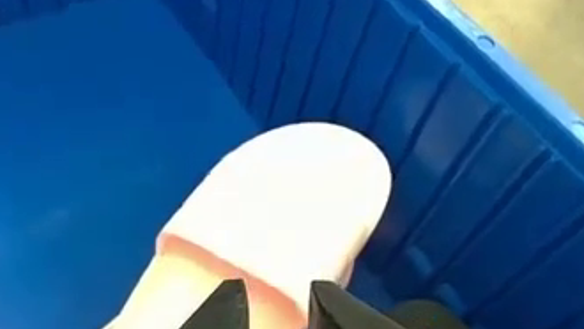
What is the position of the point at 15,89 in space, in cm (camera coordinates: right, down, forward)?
(-22.9, -6.2, 46.1)

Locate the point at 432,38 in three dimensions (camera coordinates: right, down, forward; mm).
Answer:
(71, -65, 310)

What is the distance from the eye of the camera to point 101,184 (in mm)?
421

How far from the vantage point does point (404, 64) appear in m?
0.333

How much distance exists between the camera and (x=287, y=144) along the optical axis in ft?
1.142

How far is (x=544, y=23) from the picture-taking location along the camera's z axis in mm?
2279

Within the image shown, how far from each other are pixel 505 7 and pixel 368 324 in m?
2.431

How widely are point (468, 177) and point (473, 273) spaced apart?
0.196 ft

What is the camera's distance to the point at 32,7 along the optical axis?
1.676 ft

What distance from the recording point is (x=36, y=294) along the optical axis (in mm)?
360

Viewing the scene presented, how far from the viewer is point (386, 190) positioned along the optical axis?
0.347m

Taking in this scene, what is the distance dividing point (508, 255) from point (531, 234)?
0.068ft

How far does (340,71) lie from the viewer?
381mm

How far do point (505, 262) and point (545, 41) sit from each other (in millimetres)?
2117

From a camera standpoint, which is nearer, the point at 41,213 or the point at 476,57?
the point at 476,57

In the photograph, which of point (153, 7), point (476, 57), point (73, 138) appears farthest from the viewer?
point (153, 7)

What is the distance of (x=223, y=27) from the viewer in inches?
19.20

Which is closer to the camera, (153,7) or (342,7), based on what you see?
(342,7)

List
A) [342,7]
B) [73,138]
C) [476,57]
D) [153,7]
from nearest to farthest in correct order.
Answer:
1. [476,57]
2. [342,7]
3. [73,138]
4. [153,7]

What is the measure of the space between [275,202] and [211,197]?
0.116 feet

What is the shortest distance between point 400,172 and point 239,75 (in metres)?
0.184

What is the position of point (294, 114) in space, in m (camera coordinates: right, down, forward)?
(0.001, -0.037, 0.437)
